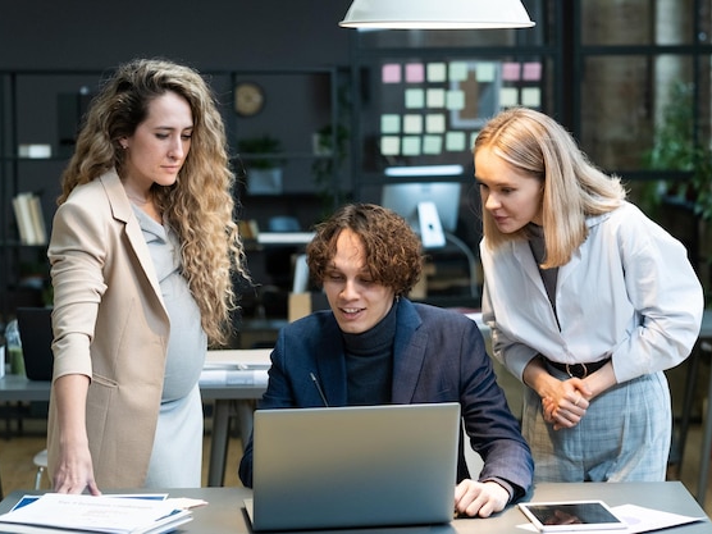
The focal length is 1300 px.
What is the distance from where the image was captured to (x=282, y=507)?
2.28m

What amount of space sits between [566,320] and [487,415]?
1.12 ft

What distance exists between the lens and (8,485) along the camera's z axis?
20.2ft

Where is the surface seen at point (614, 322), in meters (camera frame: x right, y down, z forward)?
(0.57, 0.12, 2.88)

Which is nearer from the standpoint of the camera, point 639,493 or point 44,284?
point 639,493

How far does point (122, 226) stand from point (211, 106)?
1.17ft

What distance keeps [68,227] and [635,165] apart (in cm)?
490

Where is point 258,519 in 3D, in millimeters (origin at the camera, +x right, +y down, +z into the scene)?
(-173, 446, 2298)

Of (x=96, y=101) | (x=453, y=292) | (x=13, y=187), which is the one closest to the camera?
(x=96, y=101)

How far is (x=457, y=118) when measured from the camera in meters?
7.05

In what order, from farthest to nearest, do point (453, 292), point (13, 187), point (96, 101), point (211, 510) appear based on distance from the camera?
point (13, 187)
point (453, 292)
point (96, 101)
point (211, 510)

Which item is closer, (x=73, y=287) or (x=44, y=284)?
(x=73, y=287)

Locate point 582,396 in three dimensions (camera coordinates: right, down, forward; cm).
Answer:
(50, 28, 286)

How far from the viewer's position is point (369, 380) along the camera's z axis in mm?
2693

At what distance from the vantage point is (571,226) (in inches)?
109

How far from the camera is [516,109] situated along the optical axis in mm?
2866

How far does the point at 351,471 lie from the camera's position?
2238 mm

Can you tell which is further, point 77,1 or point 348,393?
point 77,1

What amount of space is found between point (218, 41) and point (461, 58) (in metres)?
2.54

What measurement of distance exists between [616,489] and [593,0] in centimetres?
490

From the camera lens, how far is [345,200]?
8251 mm

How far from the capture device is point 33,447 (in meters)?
7.14

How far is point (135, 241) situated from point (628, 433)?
3.83 ft
